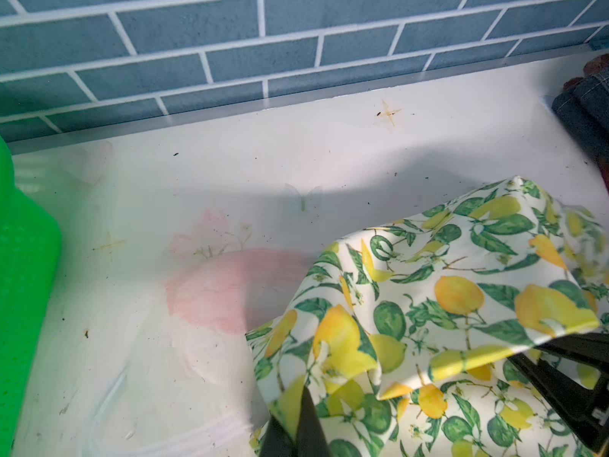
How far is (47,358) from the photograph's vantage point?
0.670 ft

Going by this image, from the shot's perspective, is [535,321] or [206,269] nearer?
[535,321]

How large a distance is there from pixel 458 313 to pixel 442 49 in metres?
0.332

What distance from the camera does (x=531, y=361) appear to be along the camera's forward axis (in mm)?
184

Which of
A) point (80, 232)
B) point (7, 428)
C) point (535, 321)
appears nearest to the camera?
point (535, 321)

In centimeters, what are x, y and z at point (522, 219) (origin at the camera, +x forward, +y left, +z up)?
(15.9, -12.9, 0.4)

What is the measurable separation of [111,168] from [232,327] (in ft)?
0.656

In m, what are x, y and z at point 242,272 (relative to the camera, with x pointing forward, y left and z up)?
(0.242, 0.061, -0.041)

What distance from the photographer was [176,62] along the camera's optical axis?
0.263 m

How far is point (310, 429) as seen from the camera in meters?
0.067

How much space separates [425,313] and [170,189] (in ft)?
0.833

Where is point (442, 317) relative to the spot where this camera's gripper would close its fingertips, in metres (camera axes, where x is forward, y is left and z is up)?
(0.055, -0.083, 0.011)

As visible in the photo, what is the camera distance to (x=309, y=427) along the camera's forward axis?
0.223 ft

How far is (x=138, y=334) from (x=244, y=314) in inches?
3.77

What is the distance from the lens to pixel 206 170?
10.81 inches

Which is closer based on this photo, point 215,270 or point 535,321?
point 535,321

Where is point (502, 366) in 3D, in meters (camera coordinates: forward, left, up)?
(0.200, -0.154, -0.101)

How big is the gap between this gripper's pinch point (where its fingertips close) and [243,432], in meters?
0.155

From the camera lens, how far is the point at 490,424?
0.188 m

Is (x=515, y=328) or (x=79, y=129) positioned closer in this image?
(x=515, y=328)

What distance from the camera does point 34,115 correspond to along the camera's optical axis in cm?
26.7

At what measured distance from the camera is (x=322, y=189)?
279 mm

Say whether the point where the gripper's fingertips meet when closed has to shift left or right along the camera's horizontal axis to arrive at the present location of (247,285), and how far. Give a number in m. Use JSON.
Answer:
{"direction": "left", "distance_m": 0.050}

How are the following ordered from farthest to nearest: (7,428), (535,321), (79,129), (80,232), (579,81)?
(579,81) → (79,129) → (80,232) → (7,428) → (535,321)

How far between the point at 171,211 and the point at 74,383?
0.163 meters

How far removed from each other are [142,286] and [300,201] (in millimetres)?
171

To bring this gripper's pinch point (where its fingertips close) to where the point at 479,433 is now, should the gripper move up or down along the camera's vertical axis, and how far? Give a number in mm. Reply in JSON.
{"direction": "down", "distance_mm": 85}
